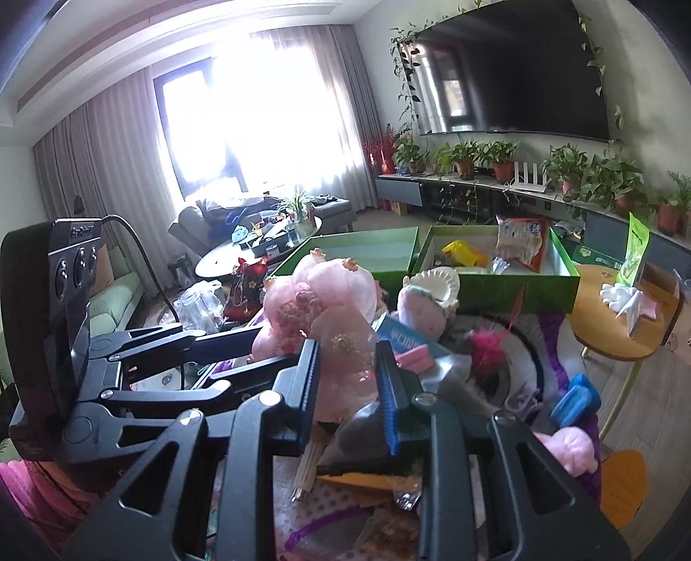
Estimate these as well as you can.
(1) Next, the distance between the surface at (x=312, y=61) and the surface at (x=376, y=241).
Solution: 266.9 cm
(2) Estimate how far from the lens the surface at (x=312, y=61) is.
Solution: 206.0 cm
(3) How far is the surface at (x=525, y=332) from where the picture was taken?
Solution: 31.2 cm
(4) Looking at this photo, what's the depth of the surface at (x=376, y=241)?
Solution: 62.0 cm
